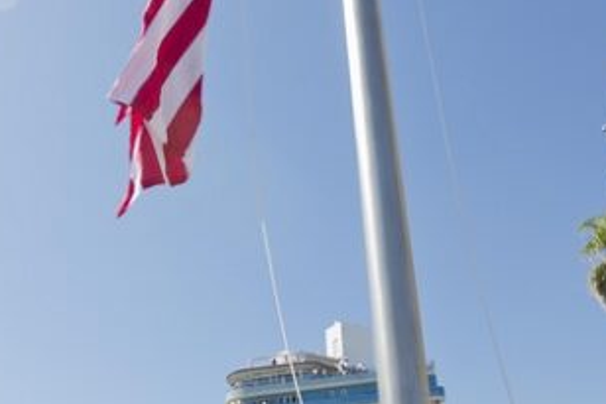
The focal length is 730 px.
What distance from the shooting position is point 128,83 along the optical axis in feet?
17.9

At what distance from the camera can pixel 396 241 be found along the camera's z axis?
2.78 m

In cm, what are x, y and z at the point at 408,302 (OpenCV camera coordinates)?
(39, 37, 265)

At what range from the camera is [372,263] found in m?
2.79

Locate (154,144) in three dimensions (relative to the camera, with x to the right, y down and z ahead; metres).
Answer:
(-1.04, -0.40, 5.45)

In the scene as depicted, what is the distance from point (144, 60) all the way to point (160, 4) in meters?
0.45

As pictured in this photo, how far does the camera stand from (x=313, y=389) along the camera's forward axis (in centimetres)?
7113

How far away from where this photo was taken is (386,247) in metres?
2.77

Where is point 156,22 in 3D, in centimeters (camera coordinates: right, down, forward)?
(-104, -130, 558)

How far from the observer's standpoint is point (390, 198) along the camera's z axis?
9.44 ft

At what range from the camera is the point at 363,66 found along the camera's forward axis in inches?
129

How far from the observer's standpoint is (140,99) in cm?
546

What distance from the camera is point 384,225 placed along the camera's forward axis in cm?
282
